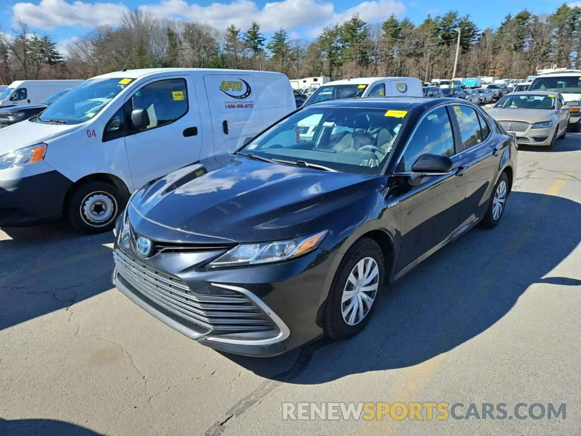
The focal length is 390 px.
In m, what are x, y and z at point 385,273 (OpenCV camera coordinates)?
(0.75, 0.44, 3.09)

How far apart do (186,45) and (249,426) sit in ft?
234

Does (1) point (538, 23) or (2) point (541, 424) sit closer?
(2) point (541, 424)

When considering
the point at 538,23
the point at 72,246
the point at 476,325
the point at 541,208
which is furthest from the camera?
the point at 538,23

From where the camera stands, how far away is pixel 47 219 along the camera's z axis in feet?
14.3

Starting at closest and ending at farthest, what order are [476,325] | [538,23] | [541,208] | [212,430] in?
[212,430] → [476,325] → [541,208] → [538,23]

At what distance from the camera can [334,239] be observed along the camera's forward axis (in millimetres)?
2412

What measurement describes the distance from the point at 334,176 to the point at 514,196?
15.9 ft

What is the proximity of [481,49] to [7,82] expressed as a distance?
78.7 meters

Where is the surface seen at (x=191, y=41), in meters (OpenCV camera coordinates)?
(-16.36, -29.10, 64.50)

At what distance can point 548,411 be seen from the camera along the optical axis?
2.25 meters

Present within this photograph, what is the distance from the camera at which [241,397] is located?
2354 millimetres

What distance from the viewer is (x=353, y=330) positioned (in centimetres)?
279

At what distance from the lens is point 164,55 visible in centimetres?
6216

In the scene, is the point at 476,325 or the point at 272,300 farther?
the point at 476,325

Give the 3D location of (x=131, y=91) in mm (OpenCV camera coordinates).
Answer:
(-2009, -1600, 4938)

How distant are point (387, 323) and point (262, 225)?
4.61 ft

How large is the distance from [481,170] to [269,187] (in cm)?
260

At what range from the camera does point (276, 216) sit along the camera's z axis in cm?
241

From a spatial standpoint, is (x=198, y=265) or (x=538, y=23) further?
(x=538, y=23)

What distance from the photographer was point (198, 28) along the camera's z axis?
6631cm

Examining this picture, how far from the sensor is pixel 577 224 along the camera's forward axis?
16.9 ft

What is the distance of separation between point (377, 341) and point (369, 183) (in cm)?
115
